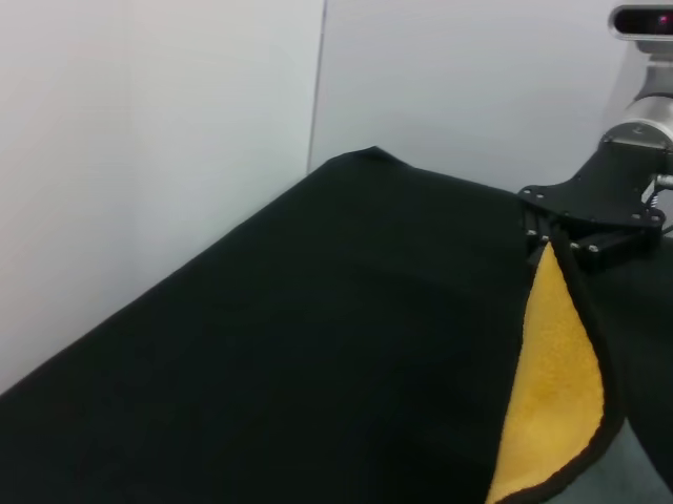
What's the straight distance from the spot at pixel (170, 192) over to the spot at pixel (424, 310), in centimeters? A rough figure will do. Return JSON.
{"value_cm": 29}
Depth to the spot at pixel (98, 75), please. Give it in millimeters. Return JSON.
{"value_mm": 537}
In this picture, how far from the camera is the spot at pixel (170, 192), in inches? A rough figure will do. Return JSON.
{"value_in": 27}
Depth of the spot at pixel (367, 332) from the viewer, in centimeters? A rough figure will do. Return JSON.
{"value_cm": 59}
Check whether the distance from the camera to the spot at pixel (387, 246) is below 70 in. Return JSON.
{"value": true}
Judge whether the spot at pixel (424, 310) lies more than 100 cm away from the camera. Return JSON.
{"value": false}
